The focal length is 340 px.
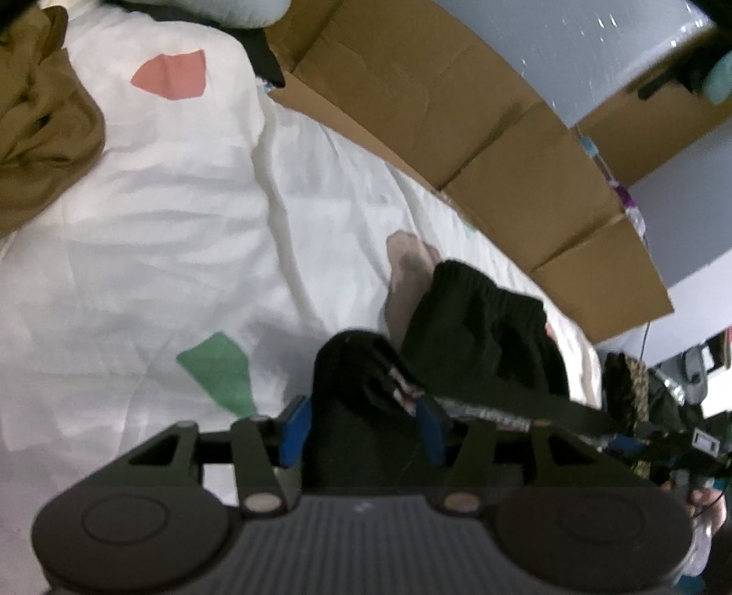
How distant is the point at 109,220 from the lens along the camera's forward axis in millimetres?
156

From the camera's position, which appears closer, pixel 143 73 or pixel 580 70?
pixel 143 73

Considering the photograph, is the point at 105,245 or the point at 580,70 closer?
the point at 105,245

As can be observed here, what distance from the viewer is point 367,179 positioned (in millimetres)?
327

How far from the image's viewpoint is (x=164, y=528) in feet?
0.153

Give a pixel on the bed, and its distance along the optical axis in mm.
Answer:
(151, 256), 168 mm

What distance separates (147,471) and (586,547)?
93 millimetres

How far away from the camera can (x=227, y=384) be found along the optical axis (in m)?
0.168

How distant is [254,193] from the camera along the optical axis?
23.1 cm

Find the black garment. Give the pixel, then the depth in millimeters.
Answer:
[481,339], 267 millimeters

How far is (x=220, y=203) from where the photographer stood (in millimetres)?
210

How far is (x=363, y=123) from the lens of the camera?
1.381 ft

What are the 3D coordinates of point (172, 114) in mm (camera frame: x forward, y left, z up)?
(204, 153, 170)

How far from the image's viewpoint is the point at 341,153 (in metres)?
0.321

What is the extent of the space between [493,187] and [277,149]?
0.988ft

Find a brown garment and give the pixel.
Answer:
[41,133]

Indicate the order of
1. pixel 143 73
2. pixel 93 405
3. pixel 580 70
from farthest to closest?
pixel 580 70 → pixel 143 73 → pixel 93 405

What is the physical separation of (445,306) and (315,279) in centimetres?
11.1

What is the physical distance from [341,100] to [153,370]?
0.416m

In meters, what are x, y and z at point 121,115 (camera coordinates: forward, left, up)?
(0.161, 0.172, 0.149)
